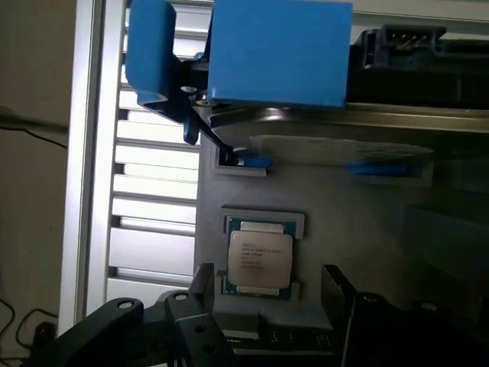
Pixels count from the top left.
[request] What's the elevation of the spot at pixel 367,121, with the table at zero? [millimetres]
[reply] 146
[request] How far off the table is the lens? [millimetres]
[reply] 213
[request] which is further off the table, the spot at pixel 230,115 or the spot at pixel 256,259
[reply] spot at pixel 230,115
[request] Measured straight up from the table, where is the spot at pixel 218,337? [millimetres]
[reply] 140
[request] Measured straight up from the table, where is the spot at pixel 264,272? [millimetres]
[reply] 17
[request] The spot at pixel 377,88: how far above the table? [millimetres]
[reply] 150
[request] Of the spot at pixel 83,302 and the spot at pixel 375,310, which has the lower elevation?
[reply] spot at pixel 83,302
